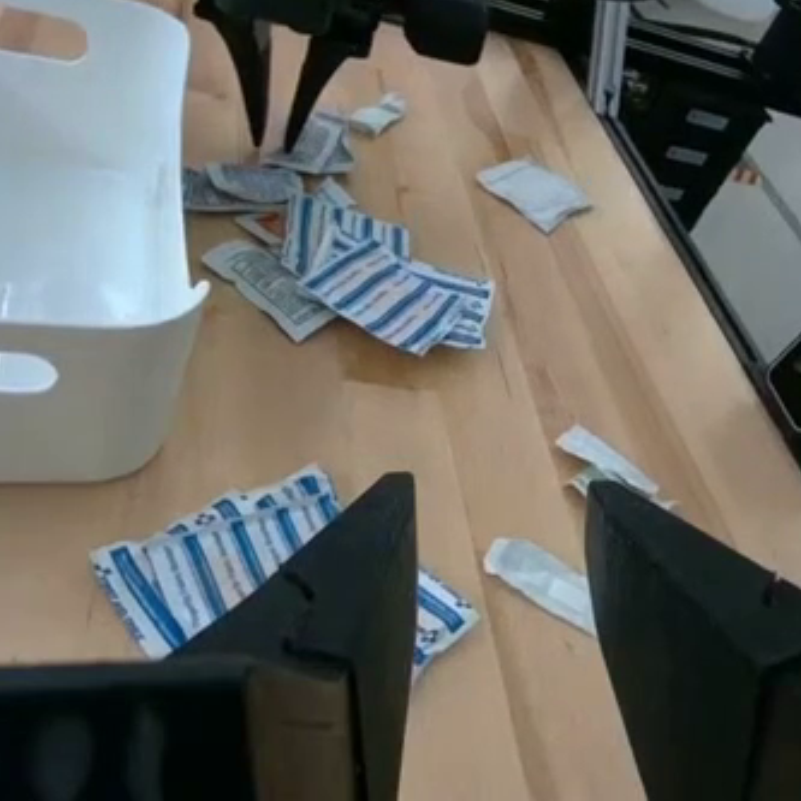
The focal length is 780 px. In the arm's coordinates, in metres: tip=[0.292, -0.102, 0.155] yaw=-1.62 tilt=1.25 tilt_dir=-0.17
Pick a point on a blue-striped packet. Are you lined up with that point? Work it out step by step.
Blue-striped packet: pixel (393, 304)
Where the gripper would land if lowered vertically: below the image
Gap right in the image ≈ 0.009 m
Gap up in the image ≈ 0.222 m
Image right, in the arm's axes = (cos(yaw), sin(yaw)) = (cos(-1.62), sin(-1.62)) = (-0.049, -0.999)
Image up, in the arm's axes = (-sin(yaw), cos(yaw)) = (0.999, -0.049)
Move = gap right × image right + gap up × image up = 0.009 × (-0.049, -0.999) + 0.222 × (0.999, -0.049) = (0.221, -0.020) m
Target = tip + move = (0.292, -0.102) + (0.221, -0.020) = (0.513, -0.122) m
Distance to move = √(0.221² + (-0.020)²) = 0.222 m
Lined up (within 0.02 m)? 0.222 ≥ 0.02, so no
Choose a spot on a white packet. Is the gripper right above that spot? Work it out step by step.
White packet: pixel (532, 188)
Where the gripper would land if lowered vertically: below the image
Gap right in the image ≈ 0.090 m
Gap up in the image ≈ 0.377 m
Image right, in the arm's axes = (cos(yaw), sin(yaw)) = (cos(-1.62), sin(-1.62)) = (-0.049, -0.999)
Image up, in the arm's axes = (-sin(yaw), cos(yaw)) = (0.999, -0.049)
Move = gap right × image right + gap up × image up = 0.090 × (-0.049, -0.999) + 0.377 × (0.999, -0.049) = (0.372, -0.108) m
Target = tip + move = (0.292, -0.102) + (0.372, -0.108) = (0.664, -0.210) m
Distance to move = √(0.372² + (-0.108)²) = 0.387 m
Lined up (within 0.02 m)? 0.387 ≥ 0.02, so no
